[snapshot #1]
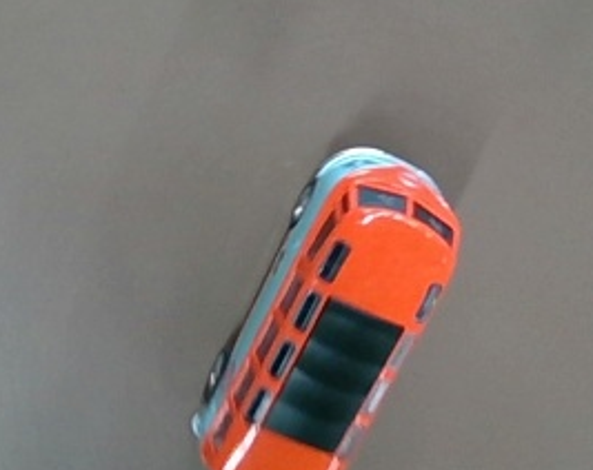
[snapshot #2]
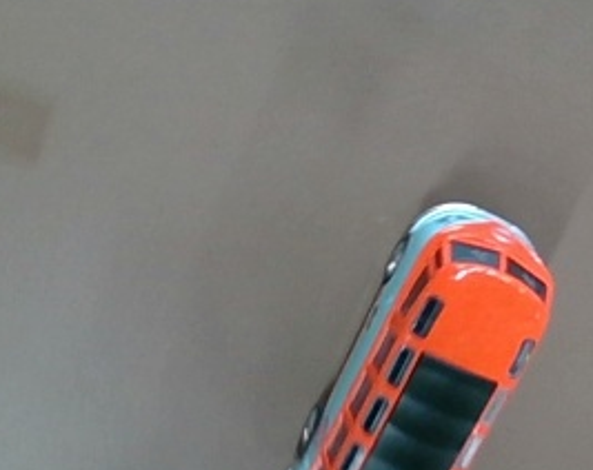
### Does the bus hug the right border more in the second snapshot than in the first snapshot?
Yes

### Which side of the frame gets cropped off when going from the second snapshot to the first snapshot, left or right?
Left

